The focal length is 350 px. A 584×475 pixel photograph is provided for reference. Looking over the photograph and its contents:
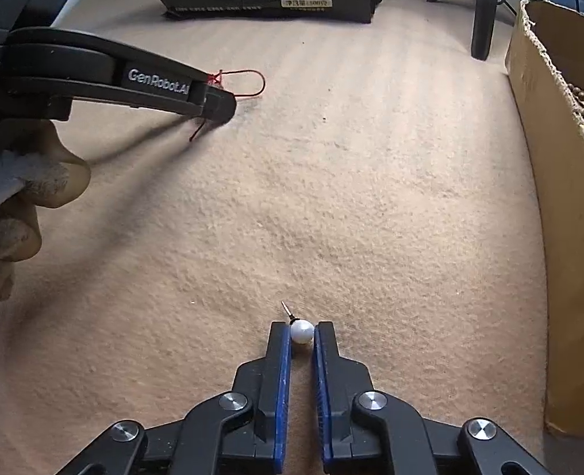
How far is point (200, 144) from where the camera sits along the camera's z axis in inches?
7.60

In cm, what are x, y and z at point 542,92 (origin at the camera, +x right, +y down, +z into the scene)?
(11.9, -7.0, 12.7)

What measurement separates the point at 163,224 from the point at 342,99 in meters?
0.128

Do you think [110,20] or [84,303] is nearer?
[84,303]

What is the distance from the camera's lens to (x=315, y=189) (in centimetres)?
16.5

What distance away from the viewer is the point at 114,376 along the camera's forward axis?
126mm

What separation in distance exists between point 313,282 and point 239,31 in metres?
0.249

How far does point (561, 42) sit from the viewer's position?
0.174 meters

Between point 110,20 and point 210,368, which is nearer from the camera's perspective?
point 210,368

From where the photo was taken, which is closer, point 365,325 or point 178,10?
point 365,325

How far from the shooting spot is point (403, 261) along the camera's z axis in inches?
5.54

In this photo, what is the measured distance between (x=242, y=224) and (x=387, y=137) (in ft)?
0.298

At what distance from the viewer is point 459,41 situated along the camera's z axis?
24.4 centimetres

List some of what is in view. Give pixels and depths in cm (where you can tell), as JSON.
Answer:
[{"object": "red cord", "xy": [245, 80]}, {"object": "white pearl stud earring", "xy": [300, 333], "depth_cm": 12.3}]

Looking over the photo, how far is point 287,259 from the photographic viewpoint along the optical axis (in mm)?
147

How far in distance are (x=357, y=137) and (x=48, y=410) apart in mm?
208

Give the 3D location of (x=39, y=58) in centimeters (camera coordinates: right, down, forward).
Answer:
(-7.0, -4.9, 7.0)

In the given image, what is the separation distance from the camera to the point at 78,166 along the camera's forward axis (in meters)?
0.121
